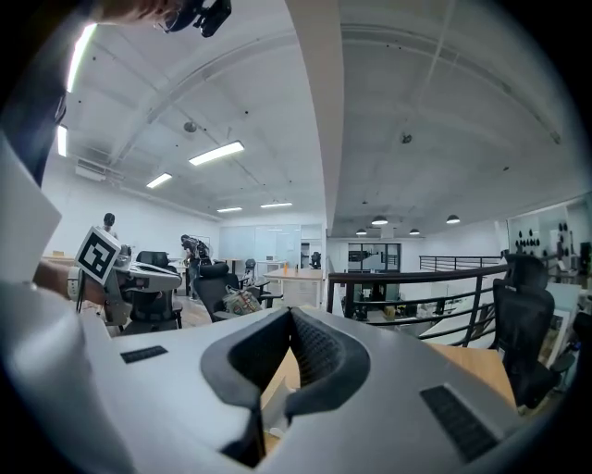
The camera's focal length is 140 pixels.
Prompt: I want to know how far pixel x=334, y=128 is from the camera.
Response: 92.6 cm.

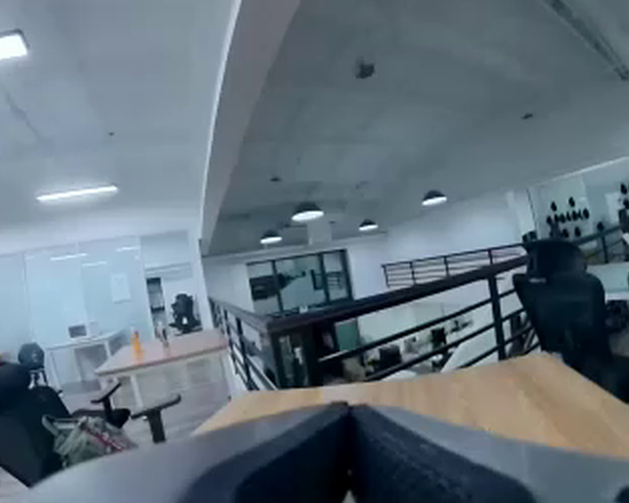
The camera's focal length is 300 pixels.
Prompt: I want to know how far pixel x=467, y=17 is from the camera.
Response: 249.8 cm.

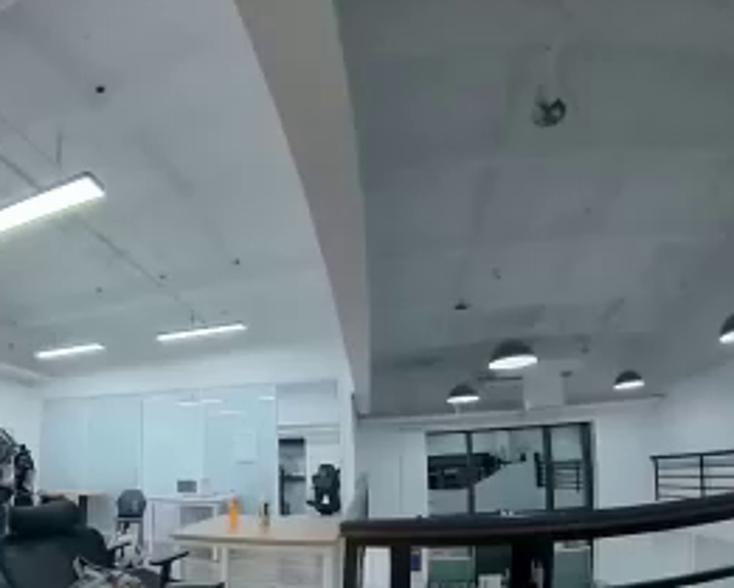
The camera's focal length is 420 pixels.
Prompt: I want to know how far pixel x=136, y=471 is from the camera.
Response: 473.5 cm.

